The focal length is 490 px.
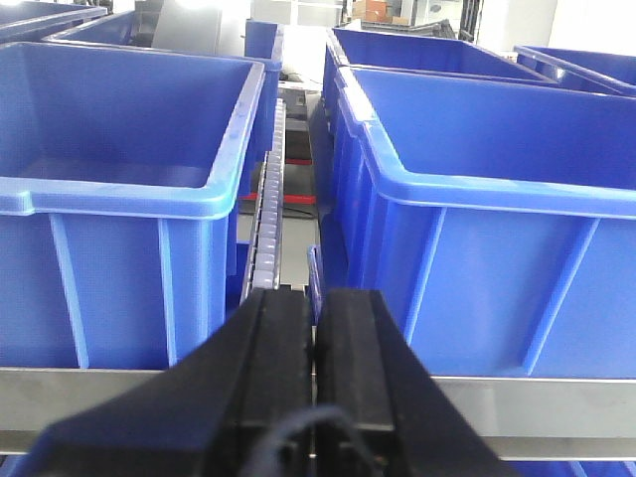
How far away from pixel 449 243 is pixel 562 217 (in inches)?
2.92

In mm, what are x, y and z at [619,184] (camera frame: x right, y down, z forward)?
(409, -41, 653)

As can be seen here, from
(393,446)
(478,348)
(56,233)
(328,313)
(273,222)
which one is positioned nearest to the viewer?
(393,446)

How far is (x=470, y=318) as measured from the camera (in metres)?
0.367

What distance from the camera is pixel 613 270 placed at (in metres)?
0.352

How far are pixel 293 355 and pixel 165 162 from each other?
700 mm

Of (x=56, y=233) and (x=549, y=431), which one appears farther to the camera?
(x=549, y=431)

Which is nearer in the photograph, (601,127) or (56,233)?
(56,233)

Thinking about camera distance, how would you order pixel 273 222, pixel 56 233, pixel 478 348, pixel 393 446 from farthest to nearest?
pixel 273 222 > pixel 478 348 > pixel 56 233 > pixel 393 446

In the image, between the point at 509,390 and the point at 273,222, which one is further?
the point at 273,222

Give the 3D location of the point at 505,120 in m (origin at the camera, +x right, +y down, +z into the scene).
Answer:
(0.270, -0.130, 0.677)

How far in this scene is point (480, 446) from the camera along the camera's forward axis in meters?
0.064

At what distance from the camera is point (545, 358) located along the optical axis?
0.390 metres

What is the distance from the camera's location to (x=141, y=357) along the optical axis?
1.200ft

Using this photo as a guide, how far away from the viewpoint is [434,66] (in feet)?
3.745

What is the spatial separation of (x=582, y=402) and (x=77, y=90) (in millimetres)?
700

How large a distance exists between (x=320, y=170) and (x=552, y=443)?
0.453 m

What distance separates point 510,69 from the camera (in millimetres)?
866

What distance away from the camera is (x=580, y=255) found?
34.3cm

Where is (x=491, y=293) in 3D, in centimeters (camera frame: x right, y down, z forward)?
(13.2, 5.6, 35.6)

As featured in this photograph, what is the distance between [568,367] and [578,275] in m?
0.091

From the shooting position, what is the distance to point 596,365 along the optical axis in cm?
39.6

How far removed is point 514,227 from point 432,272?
62 mm
